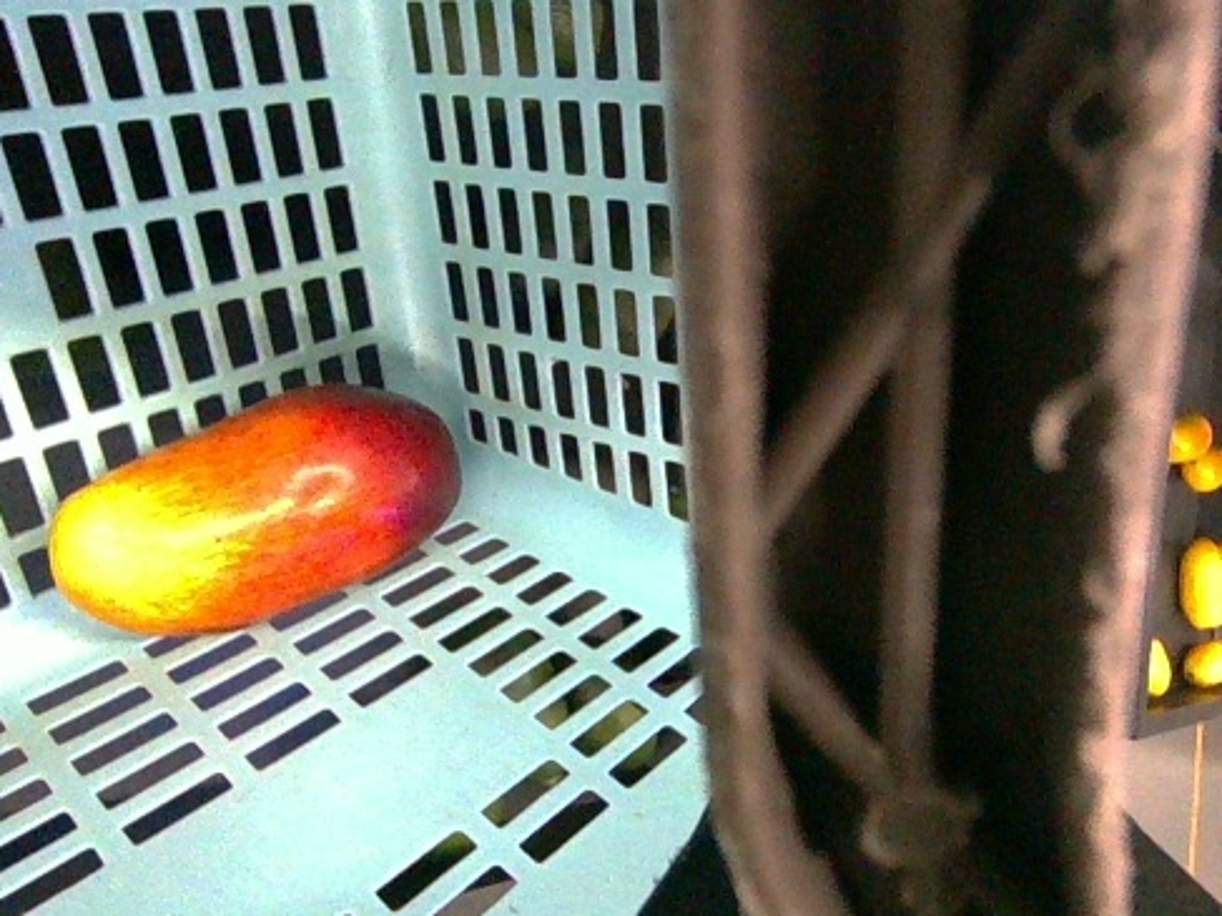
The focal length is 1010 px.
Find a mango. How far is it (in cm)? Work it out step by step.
Location: (254, 510)
Endpoints: (218, 425), (294, 608)
Apparent size = sqrt((294 - 218)**2 + (608 - 425)**2) = 198 px
Real size ~ 5.6 cm
Depth = focal length * real size / apparent size = 1010 * 5.6 / 198 = 28.6 cm
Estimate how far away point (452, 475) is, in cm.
32.3
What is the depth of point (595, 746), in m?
0.263
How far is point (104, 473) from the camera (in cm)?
27.7
